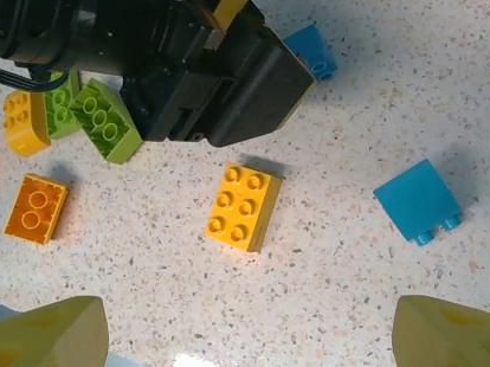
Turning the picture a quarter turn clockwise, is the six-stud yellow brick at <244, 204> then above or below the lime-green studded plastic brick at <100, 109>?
below
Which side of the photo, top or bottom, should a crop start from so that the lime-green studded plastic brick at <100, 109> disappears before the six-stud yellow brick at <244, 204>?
top
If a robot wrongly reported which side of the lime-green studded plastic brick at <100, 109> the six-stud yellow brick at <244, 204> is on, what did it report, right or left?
left
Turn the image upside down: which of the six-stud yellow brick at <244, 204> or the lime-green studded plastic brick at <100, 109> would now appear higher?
the six-stud yellow brick
